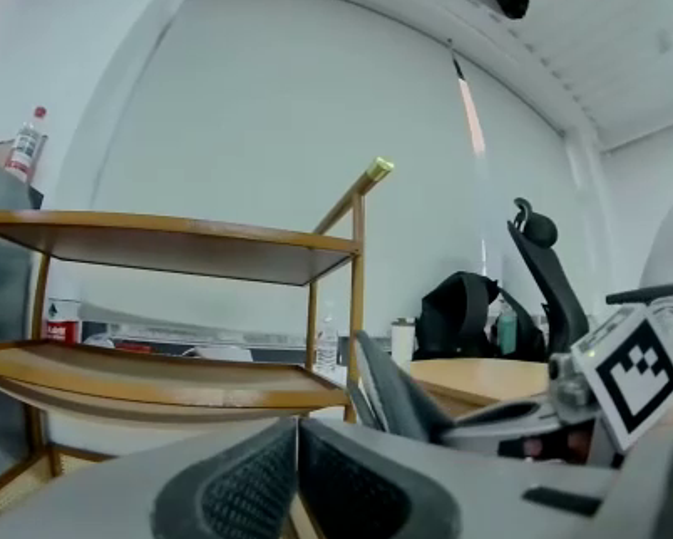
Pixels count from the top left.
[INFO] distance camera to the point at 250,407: 0.274 m
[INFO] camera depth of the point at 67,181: 0.439 m
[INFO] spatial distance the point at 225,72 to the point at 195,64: 0.139 m
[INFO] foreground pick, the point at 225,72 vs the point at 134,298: the point at 134,298
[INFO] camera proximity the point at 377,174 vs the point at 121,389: the point at 121,389
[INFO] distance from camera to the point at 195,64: 0.792 m
